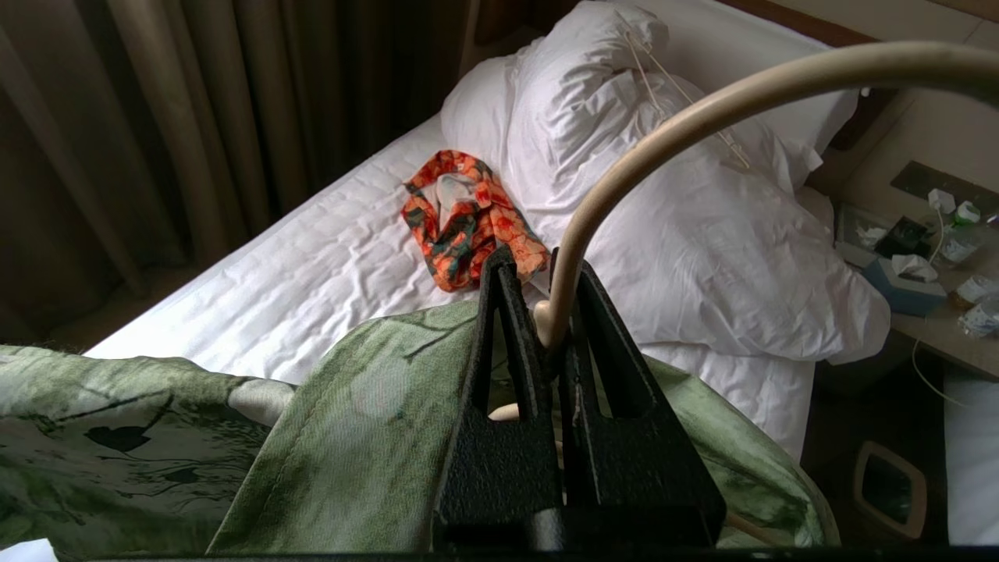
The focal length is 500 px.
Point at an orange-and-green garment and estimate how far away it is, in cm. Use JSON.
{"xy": [468, 227], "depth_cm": 106.0}
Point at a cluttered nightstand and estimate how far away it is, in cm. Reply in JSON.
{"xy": [936, 312], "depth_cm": 141.1}
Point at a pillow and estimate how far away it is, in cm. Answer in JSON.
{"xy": [663, 218], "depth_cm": 97.4}
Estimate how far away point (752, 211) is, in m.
1.00
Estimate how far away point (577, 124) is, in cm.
100.5
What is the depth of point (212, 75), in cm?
151.4
